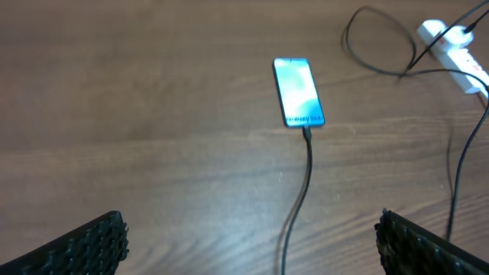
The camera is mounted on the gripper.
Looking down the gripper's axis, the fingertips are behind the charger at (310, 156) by 30 cm.
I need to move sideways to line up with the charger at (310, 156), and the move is 11 cm right.
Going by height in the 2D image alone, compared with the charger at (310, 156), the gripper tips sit lower.
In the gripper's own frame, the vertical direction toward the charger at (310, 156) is down.
